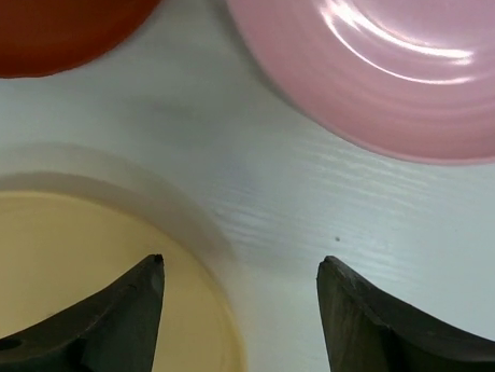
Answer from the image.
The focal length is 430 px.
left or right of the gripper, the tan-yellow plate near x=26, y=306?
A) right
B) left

B

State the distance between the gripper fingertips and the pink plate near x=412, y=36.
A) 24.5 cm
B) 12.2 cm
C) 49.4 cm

B

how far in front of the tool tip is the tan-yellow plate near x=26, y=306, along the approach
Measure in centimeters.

3.1 cm

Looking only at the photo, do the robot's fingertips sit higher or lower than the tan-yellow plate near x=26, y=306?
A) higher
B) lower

A

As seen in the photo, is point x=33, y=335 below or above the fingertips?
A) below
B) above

A

